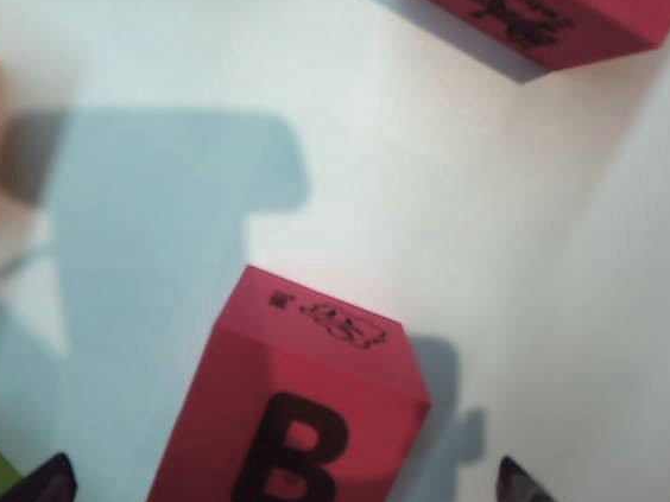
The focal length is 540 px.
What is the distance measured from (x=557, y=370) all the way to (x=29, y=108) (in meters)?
0.17

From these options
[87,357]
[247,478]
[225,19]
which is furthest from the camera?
[87,357]

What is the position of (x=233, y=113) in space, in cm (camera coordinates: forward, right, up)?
(15.1, -2.8, 3.8)

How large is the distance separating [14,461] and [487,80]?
189mm

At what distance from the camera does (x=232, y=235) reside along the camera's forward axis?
16.0cm

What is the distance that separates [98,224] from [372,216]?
8.0cm

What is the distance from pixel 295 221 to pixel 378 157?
1.20 inches

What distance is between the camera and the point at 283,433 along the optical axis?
11.9 cm

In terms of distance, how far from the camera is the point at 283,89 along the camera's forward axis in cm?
15.0

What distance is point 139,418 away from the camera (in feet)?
0.57

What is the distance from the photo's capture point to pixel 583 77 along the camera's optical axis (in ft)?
0.49

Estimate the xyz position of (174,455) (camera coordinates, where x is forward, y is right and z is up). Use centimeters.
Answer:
(12.0, -3.6, -4.6)

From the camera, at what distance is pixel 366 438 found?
120mm

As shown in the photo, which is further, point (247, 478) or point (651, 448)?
point (651, 448)

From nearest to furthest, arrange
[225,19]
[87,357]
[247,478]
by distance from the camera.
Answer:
[247,478], [225,19], [87,357]

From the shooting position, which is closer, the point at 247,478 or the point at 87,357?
the point at 247,478

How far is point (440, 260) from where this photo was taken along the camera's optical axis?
0.532ft

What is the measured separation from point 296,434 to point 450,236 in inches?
2.95

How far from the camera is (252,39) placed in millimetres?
147

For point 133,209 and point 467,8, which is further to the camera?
point 133,209

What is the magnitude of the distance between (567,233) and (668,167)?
0.109 ft

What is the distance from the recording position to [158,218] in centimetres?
15.8

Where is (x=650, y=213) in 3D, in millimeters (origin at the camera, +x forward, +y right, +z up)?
(160, 93, 11)
